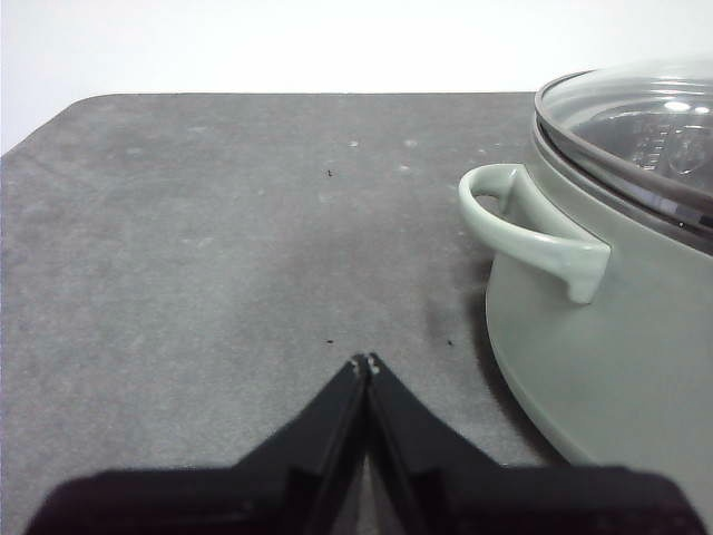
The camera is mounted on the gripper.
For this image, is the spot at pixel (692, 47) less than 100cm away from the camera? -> Yes.
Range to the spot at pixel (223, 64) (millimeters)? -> I'd estimate 701mm.
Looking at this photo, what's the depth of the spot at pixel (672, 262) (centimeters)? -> Approximately 15.6cm.
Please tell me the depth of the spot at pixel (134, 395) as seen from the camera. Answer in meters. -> About 0.272m from the camera.
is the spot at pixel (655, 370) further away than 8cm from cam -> Yes.
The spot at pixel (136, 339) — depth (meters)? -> 0.307m, roughly.
